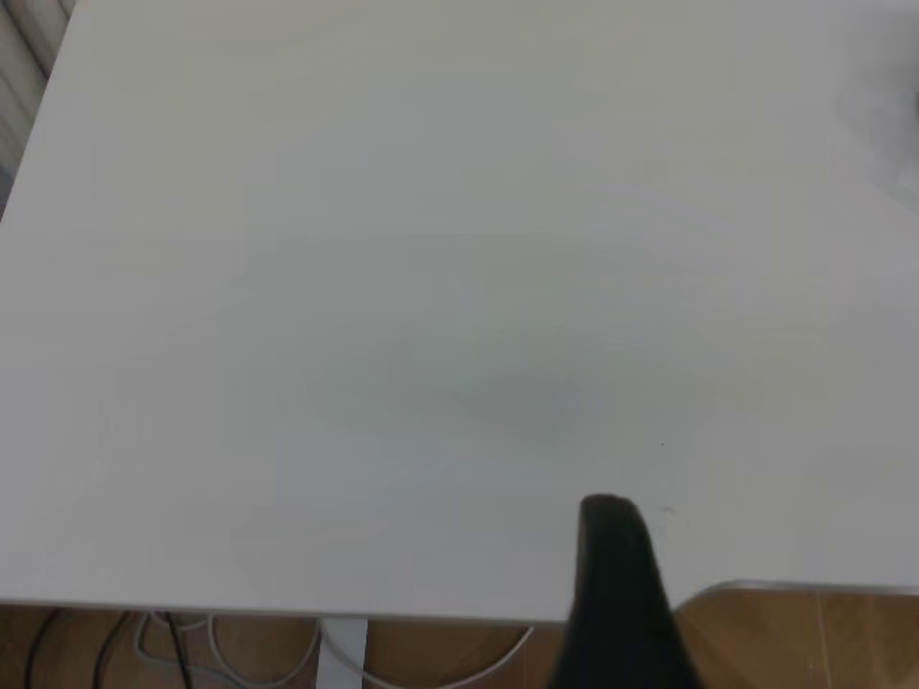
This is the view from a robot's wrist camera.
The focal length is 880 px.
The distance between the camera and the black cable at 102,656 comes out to 131 cm.
